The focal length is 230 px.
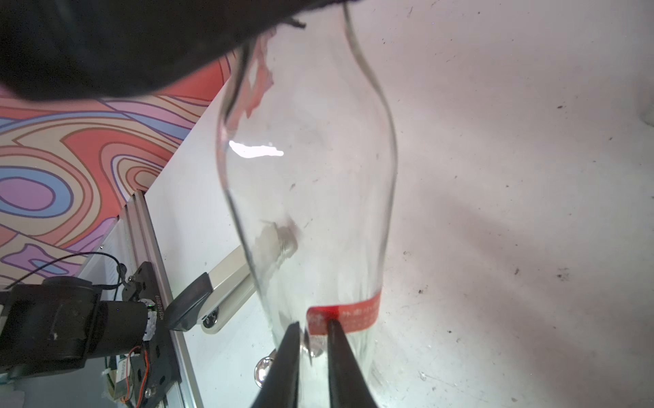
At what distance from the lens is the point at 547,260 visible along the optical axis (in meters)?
0.160

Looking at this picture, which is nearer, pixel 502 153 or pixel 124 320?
pixel 502 153

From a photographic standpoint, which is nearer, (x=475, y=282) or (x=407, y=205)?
(x=475, y=282)

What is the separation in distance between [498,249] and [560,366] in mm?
71

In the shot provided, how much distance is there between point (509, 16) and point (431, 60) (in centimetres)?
7.6

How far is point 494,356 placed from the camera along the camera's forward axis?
6.15 inches

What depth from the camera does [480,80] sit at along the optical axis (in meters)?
0.227

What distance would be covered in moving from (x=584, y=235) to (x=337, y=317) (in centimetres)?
18.9

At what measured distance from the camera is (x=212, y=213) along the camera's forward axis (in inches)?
14.35

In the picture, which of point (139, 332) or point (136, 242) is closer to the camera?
point (139, 332)

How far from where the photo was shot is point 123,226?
1.616 feet

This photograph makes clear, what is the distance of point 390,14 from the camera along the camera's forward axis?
32.1 centimetres

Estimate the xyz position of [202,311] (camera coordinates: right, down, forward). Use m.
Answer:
(-0.122, 0.109, 0.248)

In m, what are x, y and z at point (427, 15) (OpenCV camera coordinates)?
(0.141, -0.220, 0.288)

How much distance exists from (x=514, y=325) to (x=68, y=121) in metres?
0.668

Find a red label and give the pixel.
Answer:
[356, 314]

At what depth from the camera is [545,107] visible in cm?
19.1

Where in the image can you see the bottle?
(308, 176)

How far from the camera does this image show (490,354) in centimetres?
15.7
